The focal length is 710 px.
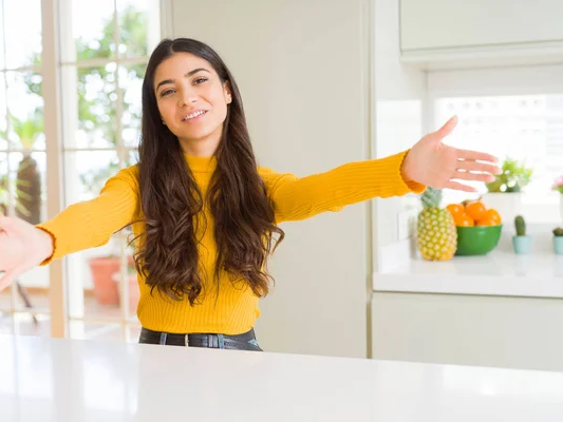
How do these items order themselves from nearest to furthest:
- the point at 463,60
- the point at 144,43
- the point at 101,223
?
the point at 101,223 → the point at 463,60 → the point at 144,43

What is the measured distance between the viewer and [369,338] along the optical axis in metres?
2.16

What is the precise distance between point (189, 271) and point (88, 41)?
5615mm

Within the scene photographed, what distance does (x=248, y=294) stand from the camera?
4.80 feet

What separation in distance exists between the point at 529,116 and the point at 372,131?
947mm

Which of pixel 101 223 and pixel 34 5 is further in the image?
pixel 34 5

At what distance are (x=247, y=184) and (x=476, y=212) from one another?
1348 millimetres

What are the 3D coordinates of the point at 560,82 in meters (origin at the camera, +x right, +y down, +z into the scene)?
(1.04, -0.48, 2.64)

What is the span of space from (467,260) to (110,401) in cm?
180

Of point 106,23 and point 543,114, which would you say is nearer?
point 543,114

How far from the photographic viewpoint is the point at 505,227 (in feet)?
9.01

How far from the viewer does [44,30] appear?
261cm

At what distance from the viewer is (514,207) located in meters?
2.73

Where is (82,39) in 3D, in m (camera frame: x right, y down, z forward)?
(-1.66, -1.44, 5.93)

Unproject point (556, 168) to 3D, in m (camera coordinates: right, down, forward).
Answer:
(1.05, -0.16, 2.70)

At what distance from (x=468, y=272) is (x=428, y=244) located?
0.29 metres

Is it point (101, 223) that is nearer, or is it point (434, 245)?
point (101, 223)

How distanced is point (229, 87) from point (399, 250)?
1.02 meters

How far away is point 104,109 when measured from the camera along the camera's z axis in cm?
594

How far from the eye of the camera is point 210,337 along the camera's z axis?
1.39 meters

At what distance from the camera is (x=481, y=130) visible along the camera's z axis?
2.78 metres

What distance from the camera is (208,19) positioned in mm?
2228

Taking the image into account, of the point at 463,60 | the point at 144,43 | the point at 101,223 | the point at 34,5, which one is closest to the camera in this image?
the point at 101,223
